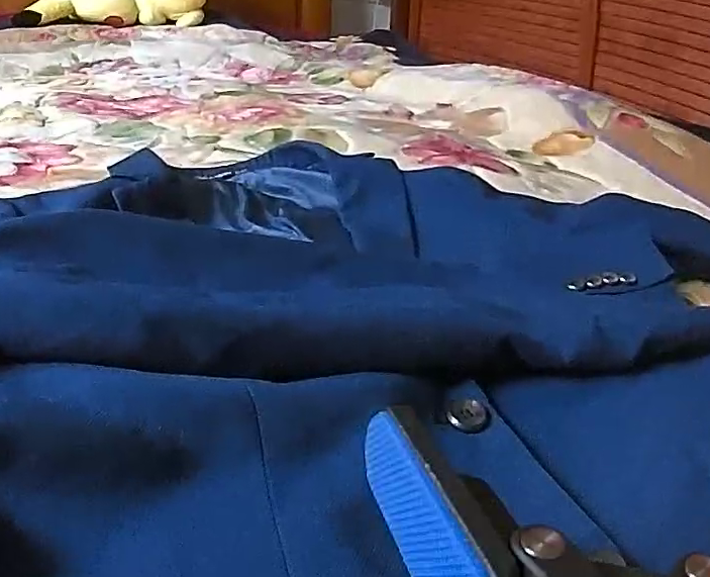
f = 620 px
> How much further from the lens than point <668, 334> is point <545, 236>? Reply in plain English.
Looks like 11.2 centimeters.
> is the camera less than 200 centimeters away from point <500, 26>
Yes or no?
yes
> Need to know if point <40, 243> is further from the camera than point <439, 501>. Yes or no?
yes
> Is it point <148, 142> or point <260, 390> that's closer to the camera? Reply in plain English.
Point <260, 390>, it seems.
